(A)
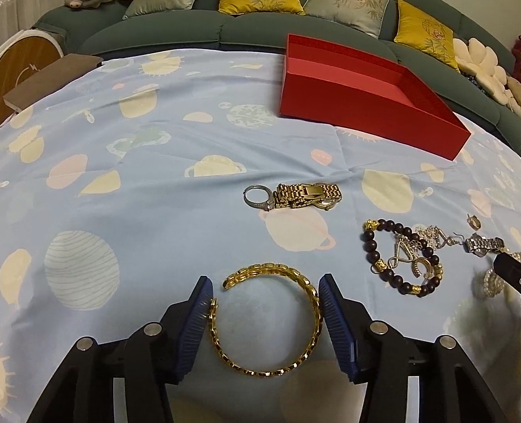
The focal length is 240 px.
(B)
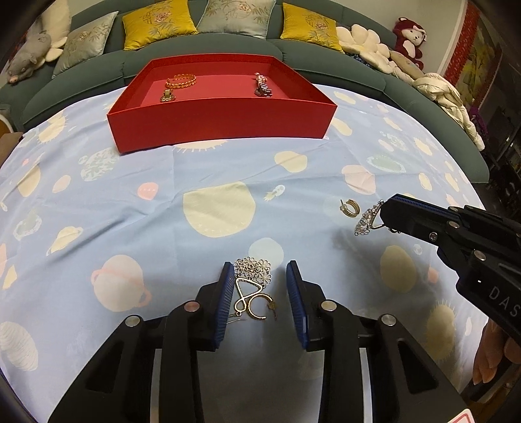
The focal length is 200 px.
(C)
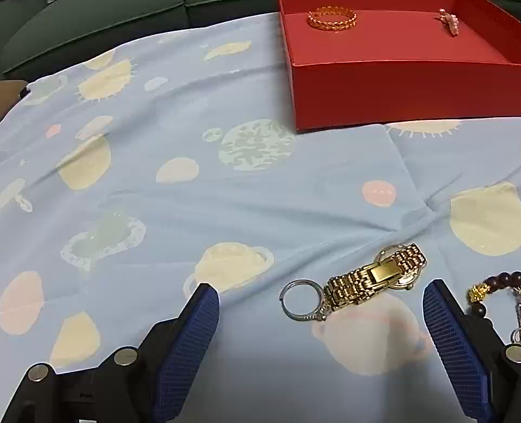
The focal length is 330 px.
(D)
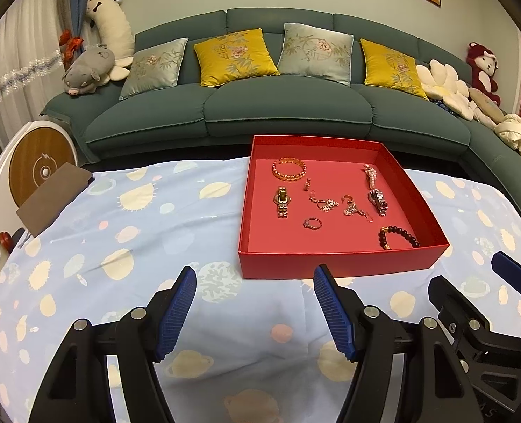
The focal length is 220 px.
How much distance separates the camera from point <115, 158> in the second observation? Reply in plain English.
Approximately 0.162 metres.
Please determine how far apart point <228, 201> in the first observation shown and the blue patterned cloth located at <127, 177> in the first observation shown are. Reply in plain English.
Estimated: 0.073 metres.
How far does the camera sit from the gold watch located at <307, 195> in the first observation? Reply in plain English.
Depth: 0.166 metres.
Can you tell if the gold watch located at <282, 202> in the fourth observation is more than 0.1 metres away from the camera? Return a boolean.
true
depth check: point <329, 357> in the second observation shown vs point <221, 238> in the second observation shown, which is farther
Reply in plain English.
Point <221, 238> in the second observation shown lies farther out.
